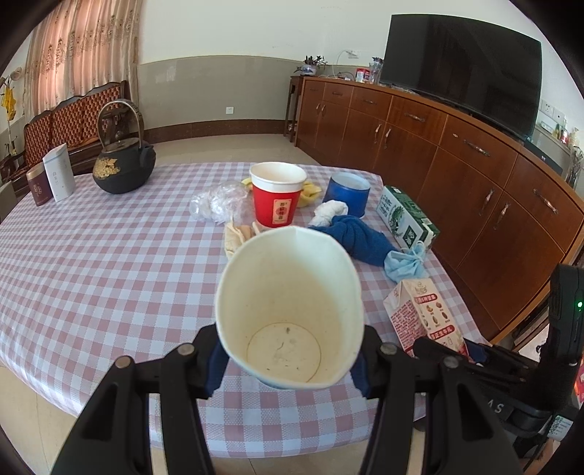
Query: What depth would a depth sensor at the camera report for point (186, 79)? Measure in cm.
Result: As far as I can tell, point (186, 79) is 169 cm from the camera.
Query: Verify: the squashed paper cup located at (288, 311) has smaller depth from the camera than the carton located at (423, 314).
Result: yes
Query: Verify: point (295, 294) has smaller depth from the camera than the black kettle located at (122, 161).
Result: yes
Query: Can you tell how far point (146, 385) is from the camera? Measure in cm.
Result: The estimated depth of point (146, 385) from the camera is 6 cm.
Query: how far apart point (186, 79) and the squashed paper cup located at (288, 311)
Measure in cm.
Result: The 3D distance between point (186, 79) and the squashed paper cup located at (288, 311) comes to 262 cm.
Query: At what distance from the camera does point (192, 357) appear? Measure in cm.
Result: The picture puts point (192, 357) at a depth of 7 cm.
